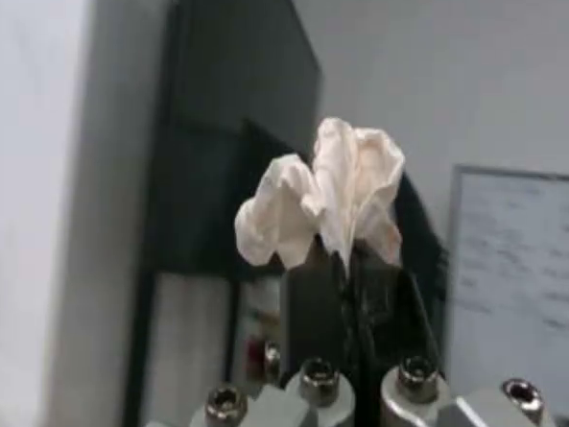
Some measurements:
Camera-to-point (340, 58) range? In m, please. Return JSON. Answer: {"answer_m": 2.89}
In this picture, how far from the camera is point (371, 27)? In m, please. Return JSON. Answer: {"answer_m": 2.85}
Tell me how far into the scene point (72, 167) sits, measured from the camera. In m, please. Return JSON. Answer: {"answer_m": 0.86}
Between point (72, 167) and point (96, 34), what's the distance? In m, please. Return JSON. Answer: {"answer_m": 0.19}
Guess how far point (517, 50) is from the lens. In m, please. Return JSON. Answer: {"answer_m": 2.61}
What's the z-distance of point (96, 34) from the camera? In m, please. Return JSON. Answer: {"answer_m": 0.89}
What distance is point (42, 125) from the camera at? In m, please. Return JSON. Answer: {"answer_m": 0.83}
